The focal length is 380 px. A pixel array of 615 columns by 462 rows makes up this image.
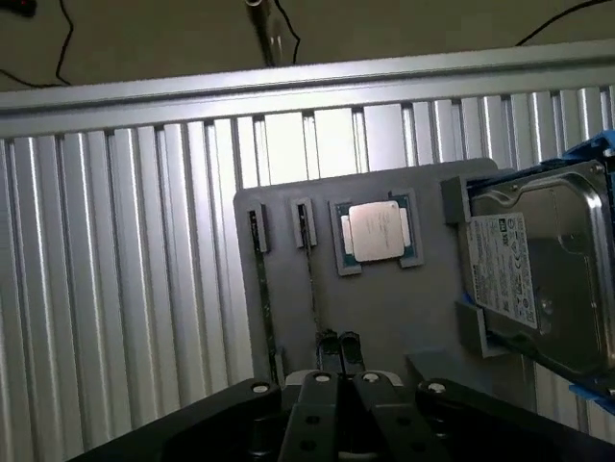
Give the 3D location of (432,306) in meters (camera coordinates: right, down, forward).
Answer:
(0.097, 0.055, 0.292)

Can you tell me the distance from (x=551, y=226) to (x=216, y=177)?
0.746 feet

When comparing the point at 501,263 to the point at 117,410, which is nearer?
the point at 501,263

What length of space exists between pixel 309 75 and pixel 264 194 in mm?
101

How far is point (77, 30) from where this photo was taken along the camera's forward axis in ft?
3.48

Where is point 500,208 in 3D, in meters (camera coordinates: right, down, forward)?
(0.113, -0.016, 0.219)

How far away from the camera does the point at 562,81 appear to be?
30.0 cm

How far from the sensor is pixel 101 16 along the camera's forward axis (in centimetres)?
106.3

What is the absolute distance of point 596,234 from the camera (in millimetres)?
148

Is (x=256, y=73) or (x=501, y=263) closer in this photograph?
(x=501, y=263)

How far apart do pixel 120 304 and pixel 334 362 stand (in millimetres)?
234

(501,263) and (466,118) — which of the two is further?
(466,118)

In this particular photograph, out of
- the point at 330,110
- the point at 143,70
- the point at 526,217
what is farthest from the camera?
the point at 143,70

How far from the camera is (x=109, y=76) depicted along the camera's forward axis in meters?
1.05

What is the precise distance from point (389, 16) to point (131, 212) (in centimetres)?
97.7

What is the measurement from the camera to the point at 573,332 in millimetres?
167

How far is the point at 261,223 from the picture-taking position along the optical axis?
27.1 centimetres

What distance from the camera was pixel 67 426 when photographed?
0.30m

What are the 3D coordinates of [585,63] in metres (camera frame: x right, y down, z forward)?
(0.224, -0.138, 0.301)

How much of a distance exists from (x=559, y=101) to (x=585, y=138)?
3.6 centimetres

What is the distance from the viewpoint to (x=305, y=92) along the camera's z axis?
30.3 cm

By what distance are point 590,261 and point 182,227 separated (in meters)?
0.26

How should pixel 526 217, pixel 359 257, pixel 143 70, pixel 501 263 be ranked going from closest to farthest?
pixel 526 217
pixel 501 263
pixel 359 257
pixel 143 70
